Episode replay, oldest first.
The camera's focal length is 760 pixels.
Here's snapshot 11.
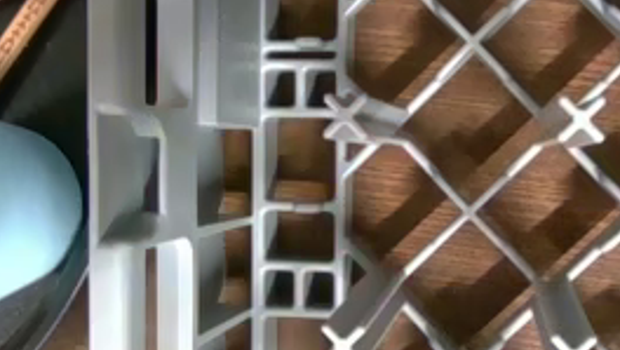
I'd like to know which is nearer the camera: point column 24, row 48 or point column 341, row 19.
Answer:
Point column 341, row 19.
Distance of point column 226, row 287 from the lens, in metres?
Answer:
Approx. 0.279 meters.
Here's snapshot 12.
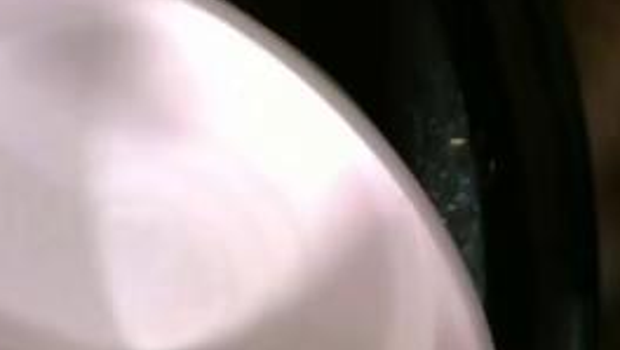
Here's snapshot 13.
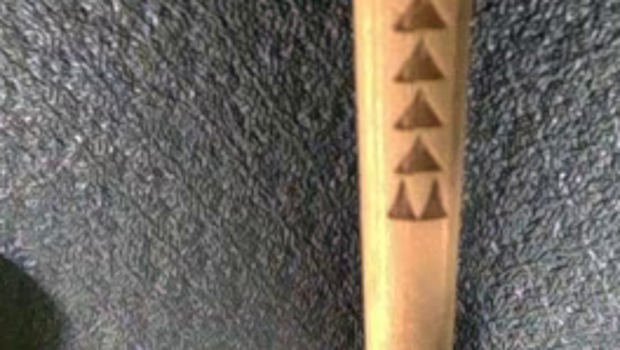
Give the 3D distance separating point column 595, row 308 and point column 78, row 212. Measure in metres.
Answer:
Approx. 0.052 meters.
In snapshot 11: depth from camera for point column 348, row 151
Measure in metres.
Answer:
Approx. 0.260 meters.
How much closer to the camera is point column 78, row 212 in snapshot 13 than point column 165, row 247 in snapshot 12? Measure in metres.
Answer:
0.066 meters.
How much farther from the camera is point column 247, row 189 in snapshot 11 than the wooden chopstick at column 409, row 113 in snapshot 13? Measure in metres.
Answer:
0.216 meters.
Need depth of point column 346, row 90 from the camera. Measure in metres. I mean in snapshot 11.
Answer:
Approx. 0.251 meters.
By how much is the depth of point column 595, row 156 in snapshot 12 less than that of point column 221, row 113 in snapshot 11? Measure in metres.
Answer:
0.102 meters.
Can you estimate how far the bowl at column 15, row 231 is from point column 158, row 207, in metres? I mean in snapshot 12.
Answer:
Approx. 0.027 meters.
